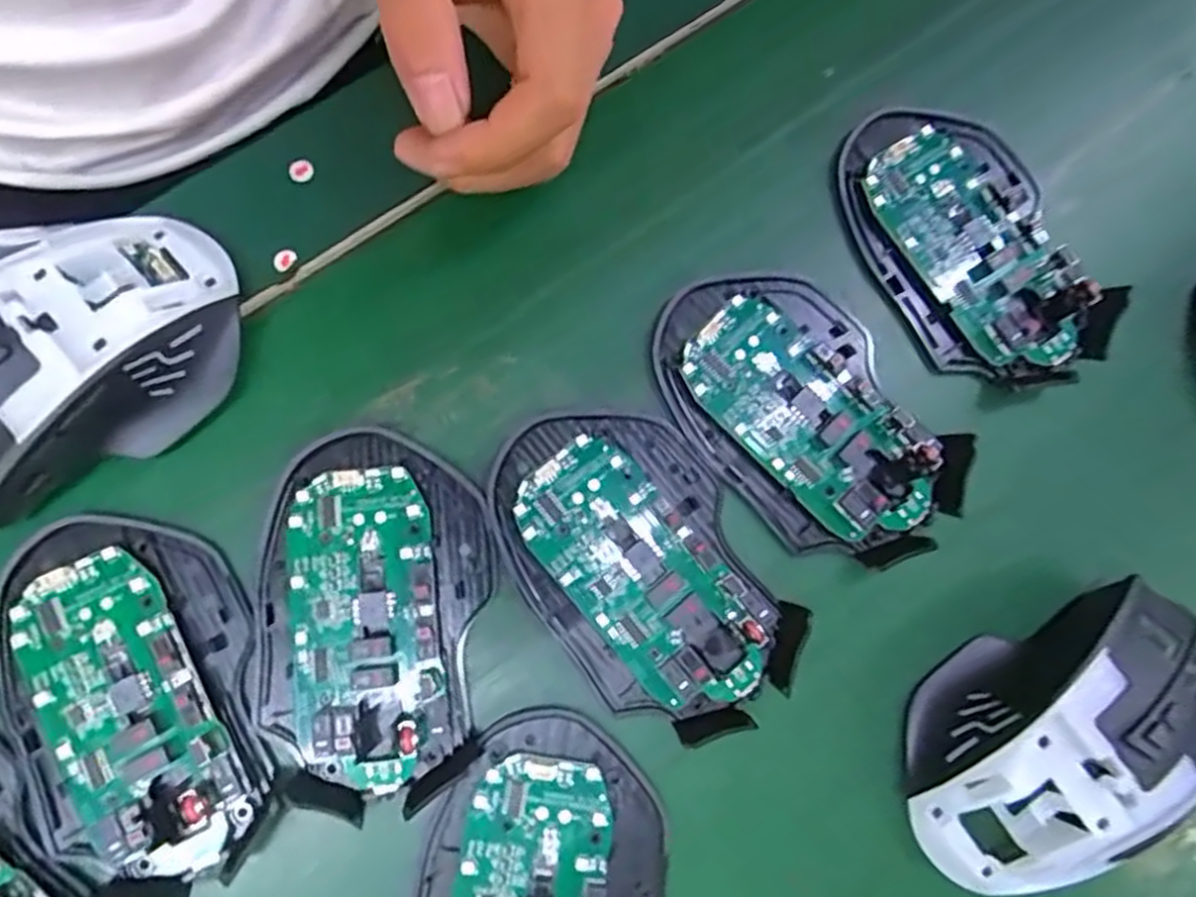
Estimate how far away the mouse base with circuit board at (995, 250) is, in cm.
27.8
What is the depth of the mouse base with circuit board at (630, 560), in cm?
25.2
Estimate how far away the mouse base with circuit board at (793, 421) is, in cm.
26.3
